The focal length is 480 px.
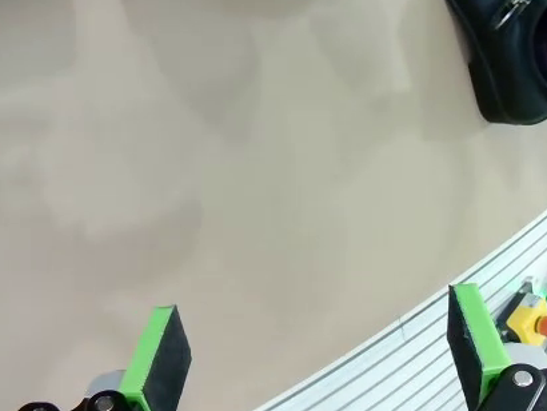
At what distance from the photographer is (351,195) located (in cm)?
39.8

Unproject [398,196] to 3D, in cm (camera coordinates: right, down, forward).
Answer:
(11.2, -0.7, 42.5)

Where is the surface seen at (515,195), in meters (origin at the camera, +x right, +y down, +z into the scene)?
(0.282, -0.009, 0.517)

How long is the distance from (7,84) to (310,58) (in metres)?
0.23

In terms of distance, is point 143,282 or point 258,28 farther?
point 258,28

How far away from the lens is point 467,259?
1.578 feet

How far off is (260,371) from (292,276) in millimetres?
80

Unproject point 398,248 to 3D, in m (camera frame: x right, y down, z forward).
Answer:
(0.113, 0.040, 0.430)

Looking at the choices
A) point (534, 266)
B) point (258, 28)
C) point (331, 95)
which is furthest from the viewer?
point (534, 266)

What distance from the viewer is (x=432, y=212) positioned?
448 millimetres

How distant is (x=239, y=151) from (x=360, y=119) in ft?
0.38

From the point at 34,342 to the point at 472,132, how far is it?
0.44m

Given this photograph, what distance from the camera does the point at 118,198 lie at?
30.6cm

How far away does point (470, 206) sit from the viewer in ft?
1.56

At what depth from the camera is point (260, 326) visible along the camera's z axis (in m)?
0.37

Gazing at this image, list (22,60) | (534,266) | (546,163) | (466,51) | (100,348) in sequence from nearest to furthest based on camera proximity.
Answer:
1. (22,60)
2. (100,348)
3. (466,51)
4. (546,163)
5. (534,266)

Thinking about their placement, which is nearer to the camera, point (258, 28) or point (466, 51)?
point (258, 28)

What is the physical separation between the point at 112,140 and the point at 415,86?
0.28 m

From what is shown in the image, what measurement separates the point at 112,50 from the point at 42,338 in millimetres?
194

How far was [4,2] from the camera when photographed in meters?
0.26

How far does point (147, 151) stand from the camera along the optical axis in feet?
1.03

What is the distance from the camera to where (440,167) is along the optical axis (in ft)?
1.47

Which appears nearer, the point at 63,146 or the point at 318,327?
the point at 63,146
